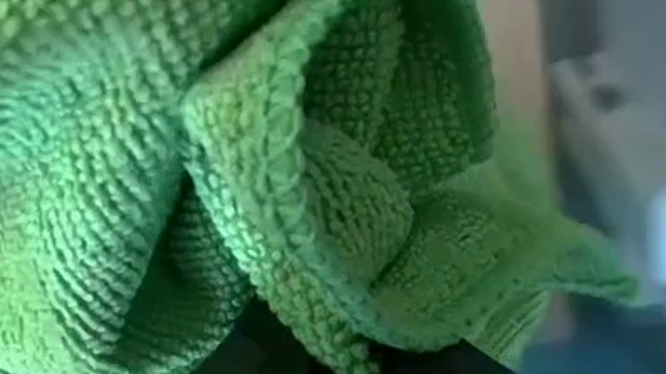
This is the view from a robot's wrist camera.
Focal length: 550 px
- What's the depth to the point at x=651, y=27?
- 20.8 cm
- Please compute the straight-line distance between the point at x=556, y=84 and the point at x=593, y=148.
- 3.0 cm
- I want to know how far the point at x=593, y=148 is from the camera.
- 21.6 cm
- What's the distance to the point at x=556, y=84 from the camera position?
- 20.6 cm
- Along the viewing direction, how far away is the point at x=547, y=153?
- 21.2 cm
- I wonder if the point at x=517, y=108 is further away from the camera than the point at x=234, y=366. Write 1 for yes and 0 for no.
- 1
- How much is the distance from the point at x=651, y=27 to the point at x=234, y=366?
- 20.7 cm
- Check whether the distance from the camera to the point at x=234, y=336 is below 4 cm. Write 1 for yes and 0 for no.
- 0
